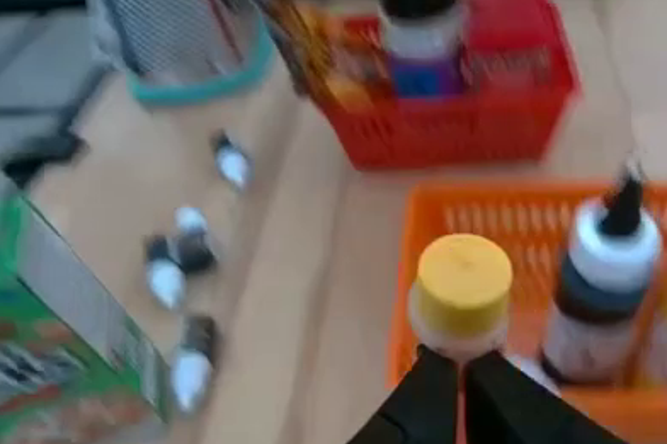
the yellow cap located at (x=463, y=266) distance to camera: 99mm
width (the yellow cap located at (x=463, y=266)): 16mm
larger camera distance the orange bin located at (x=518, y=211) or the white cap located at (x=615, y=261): the orange bin
